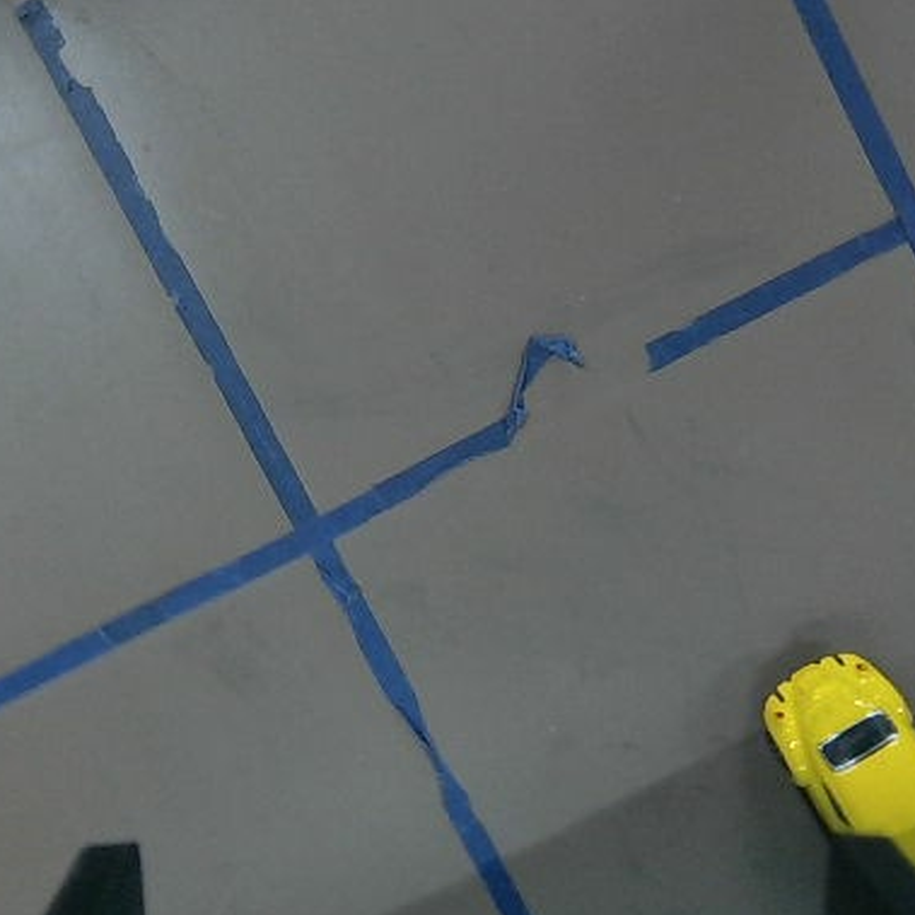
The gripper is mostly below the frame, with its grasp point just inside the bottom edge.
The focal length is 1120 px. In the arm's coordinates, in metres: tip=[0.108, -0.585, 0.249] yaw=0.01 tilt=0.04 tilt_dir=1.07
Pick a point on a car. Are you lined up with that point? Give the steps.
Car: pixel (838, 720)
Spot straight below the gripper: (418, 583)
Offset right in the picture ≈ 0.145 m
Offset up in the picture ≈ -0.046 m
Picture right, in the arm's axes = (cos(yaw), sin(yaw)) = (cos(0.01), sin(0.01)) = (1.000, 0.010)
Picture up, in the arm's axes = (-sin(yaw), cos(yaw)) = (-0.010, 1.000)
Move = offset right × picture right + offset up × picture up = 0.145 × (1.000, 0.010) + (-0.046) × (-0.010, 1.000) = (0.145, -0.045) m
Goal = tip + move = (0.108, -0.585) + (0.145, -0.045) = (0.253, -0.630) m
Length of the move = √(0.145² + (-0.045)²) = 0.152 m
Lined up (within 0.02 m)? 0.152 ≥ 0.02, so no
